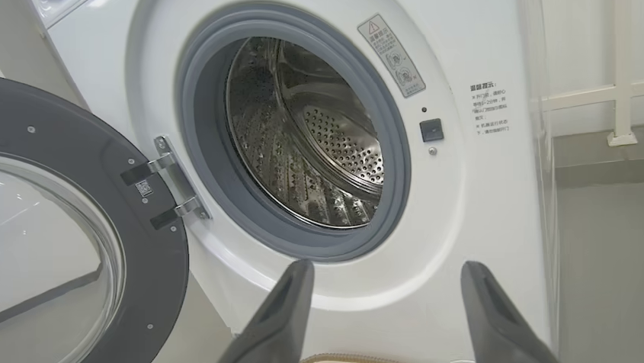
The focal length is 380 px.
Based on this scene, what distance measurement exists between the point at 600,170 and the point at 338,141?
2.528 feet

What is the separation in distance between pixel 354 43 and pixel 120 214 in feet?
1.293

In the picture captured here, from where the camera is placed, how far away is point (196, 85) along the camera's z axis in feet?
1.736

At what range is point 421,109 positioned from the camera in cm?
38.9

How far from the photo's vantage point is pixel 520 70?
312 mm

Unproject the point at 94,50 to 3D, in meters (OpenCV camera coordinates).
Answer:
(-0.299, -0.169, 0.567)

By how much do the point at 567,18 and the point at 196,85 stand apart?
41.90 inches

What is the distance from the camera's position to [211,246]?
0.652 m

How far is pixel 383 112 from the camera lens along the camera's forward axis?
16.05 inches

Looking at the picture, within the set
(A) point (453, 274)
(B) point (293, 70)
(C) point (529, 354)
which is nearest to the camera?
(C) point (529, 354)

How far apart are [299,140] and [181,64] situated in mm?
411

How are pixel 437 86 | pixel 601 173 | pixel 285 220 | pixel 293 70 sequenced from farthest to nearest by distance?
pixel 601 173, pixel 293 70, pixel 285 220, pixel 437 86

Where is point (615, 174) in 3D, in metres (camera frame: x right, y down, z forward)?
(0.831, -0.030, 0.974)

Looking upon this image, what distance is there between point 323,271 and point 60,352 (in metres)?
0.364

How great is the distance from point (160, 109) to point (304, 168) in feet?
1.185

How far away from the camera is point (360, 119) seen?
2.657ft

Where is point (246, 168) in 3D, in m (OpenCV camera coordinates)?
(-0.125, -0.018, 0.662)

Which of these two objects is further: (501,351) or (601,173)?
(601,173)

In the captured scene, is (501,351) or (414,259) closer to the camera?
(501,351)

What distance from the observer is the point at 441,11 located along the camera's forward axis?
0.326m

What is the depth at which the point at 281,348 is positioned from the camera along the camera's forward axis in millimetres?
78

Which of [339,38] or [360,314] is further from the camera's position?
[360,314]

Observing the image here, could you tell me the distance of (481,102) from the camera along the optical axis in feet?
1.107
